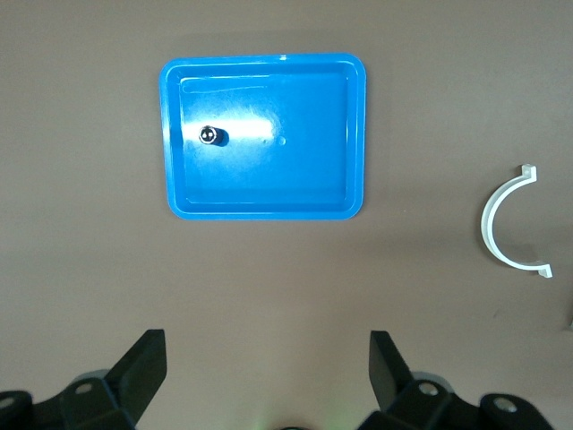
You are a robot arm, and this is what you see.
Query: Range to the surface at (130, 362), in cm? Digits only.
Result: 12.1
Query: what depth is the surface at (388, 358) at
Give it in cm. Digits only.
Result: 12.4
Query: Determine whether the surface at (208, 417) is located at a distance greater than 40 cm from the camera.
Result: yes
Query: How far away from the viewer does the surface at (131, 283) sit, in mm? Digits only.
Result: 663
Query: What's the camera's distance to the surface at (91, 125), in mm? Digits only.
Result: 609
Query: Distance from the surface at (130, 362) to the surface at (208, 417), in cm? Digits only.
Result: 69.9
